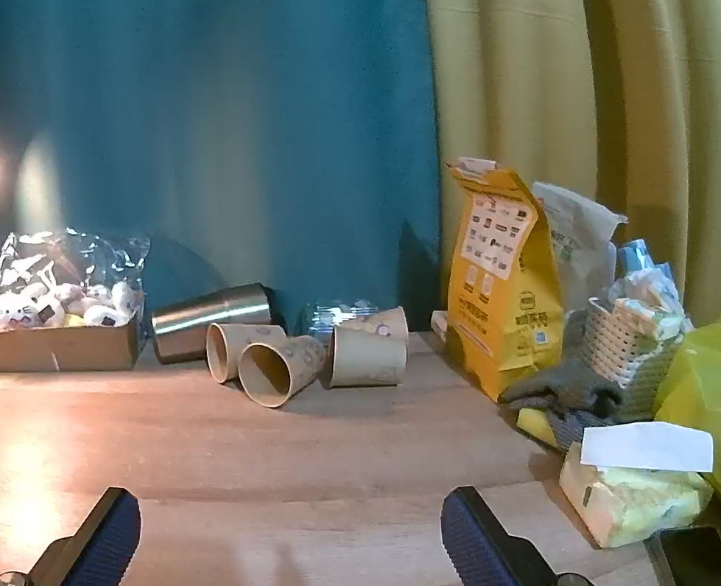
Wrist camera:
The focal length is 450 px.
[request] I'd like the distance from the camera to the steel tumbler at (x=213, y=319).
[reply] Roughly 0.549 m.
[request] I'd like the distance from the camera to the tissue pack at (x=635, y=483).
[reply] Roughly 0.284 m.
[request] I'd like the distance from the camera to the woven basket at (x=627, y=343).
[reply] Roughly 0.419 m.
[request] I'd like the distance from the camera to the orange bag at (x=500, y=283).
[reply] Roughly 0.476 m.
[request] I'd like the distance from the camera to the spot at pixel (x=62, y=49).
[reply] Roughly 0.466 m.
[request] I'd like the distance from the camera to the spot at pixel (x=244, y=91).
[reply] Roughly 0.553 m.
